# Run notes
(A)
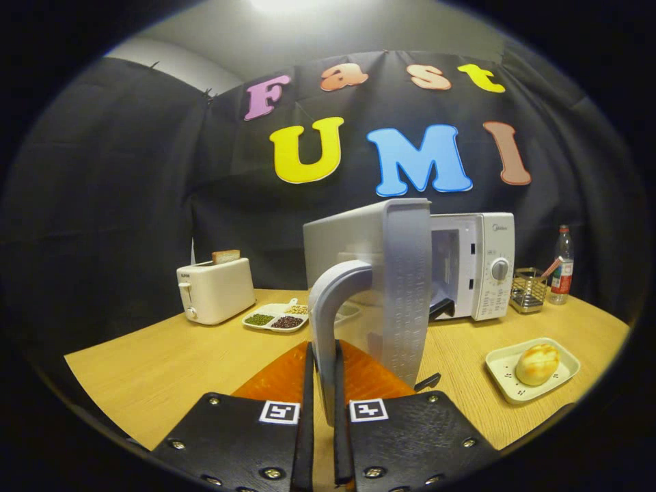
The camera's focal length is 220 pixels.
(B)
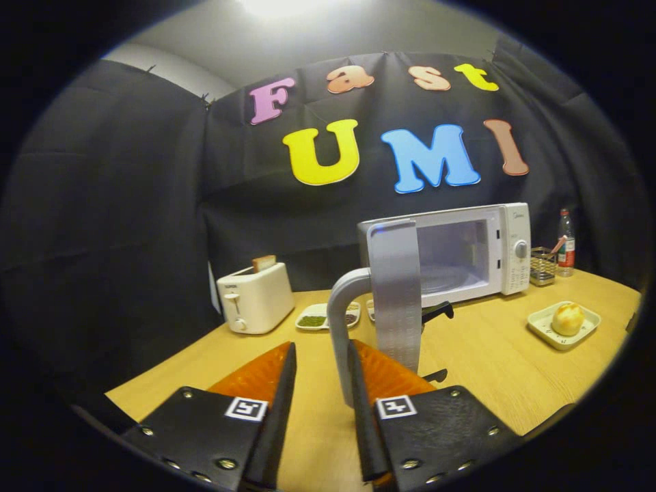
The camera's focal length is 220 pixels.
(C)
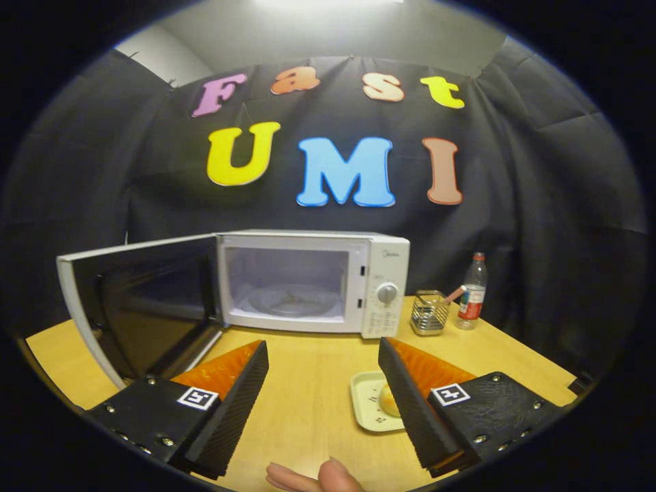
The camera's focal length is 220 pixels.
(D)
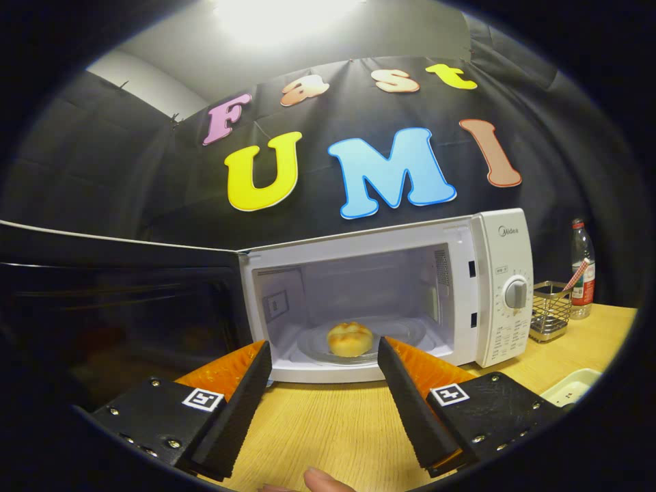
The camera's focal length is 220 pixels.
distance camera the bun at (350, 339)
27.4cm.
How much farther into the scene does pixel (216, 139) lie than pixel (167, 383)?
73.5cm.
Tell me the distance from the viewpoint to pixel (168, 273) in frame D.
16.7cm.
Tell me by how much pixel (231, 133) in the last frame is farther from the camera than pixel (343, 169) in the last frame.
13.9cm.
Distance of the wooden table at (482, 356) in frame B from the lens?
24.7cm.
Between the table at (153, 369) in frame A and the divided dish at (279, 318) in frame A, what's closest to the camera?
The table.
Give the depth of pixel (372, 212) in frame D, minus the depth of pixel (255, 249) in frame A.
-26.0cm.
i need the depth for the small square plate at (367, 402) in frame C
23.3cm.
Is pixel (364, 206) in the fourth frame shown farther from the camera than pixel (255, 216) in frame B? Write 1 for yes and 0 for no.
0
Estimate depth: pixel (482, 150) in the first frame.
59.1cm.
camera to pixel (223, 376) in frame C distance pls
8.0cm.
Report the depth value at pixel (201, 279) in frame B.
85.1cm.
